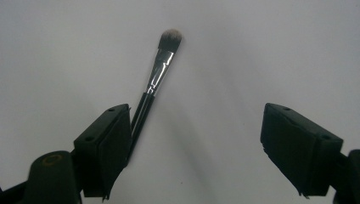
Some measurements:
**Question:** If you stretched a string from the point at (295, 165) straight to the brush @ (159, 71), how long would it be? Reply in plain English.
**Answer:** The distance of the point at (295, 165) from the brush @ (159, 71) is about 0.139 metres.

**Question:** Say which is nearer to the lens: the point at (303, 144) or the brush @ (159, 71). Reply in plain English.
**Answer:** Between the brush @ (159, 71) and the point at (303, 144), the nearer to the camera turns out to be the point at (303, 144).

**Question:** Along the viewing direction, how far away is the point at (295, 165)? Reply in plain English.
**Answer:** The range from the camera to the point at (295, 165) is 0.074 metres.

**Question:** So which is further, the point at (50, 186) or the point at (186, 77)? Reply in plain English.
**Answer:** Comparing the point at (186, 77) and the point at (50, 186), the more distant object is the point at (186, 77).

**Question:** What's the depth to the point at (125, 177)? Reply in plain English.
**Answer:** The range from the camera to the point at (125, 177) is 0.179 metres.

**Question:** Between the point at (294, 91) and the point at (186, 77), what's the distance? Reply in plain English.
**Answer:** A string stretched from the point at (294, 91) to the point at (186, 77) would measure 0.118 metres.

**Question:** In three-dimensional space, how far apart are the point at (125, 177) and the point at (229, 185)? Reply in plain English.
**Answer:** The vector from the point at (125, 177) to the point at (229, 185) has a length of 0.105 metres.

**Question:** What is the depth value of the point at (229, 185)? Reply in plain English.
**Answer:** From where the picture was taken, the point at (229, 185) is about 0.189 metres away.

